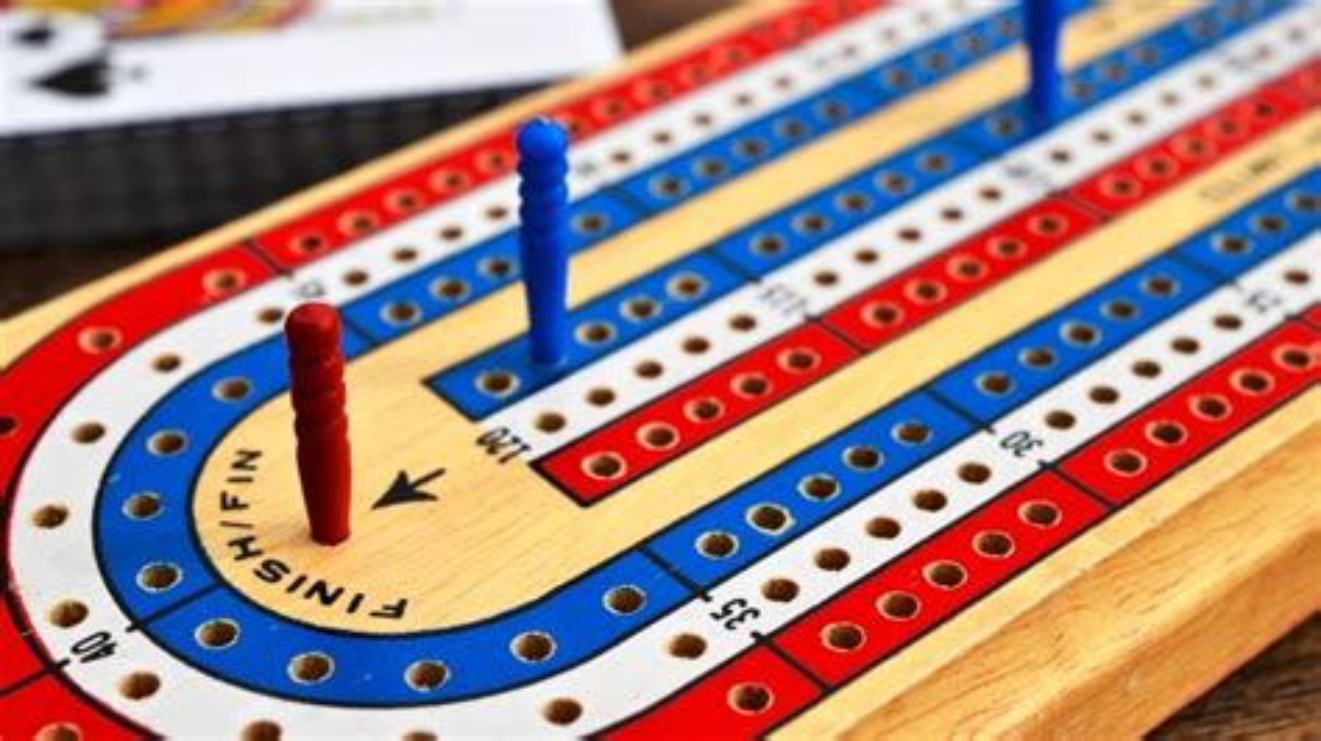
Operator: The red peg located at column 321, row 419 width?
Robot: 0.006 m
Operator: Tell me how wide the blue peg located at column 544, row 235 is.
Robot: 0.006 m
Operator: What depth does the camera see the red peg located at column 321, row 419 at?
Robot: 0.394 m
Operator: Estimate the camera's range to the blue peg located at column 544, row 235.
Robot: 0.427 m
